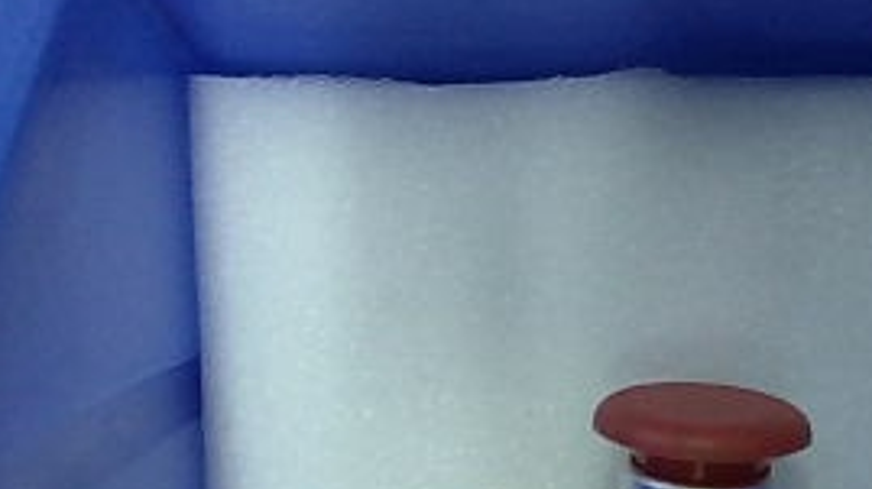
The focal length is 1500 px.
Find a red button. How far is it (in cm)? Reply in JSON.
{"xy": [692, 432], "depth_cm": 25.2}
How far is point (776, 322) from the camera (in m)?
0.283
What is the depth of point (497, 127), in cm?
27.8
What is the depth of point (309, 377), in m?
0.284
